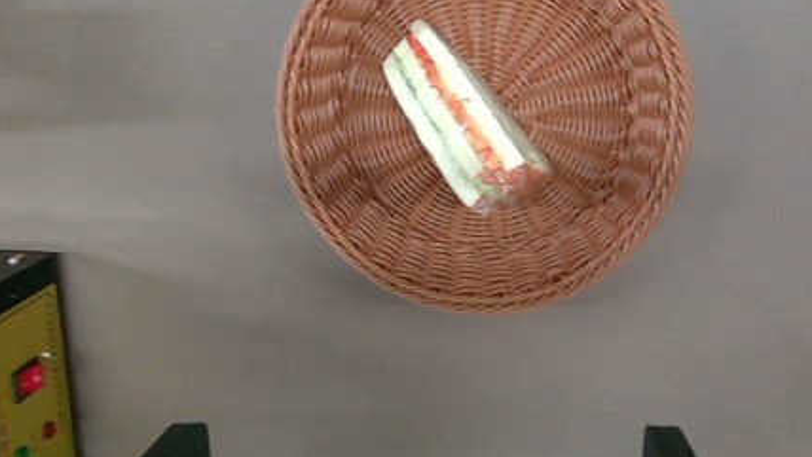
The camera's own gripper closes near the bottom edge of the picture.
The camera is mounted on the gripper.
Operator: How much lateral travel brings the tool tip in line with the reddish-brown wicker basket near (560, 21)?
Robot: right: 0.069 m
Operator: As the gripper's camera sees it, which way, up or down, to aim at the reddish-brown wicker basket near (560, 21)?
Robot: up
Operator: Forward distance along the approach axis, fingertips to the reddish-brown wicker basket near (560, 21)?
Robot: 0.408 m
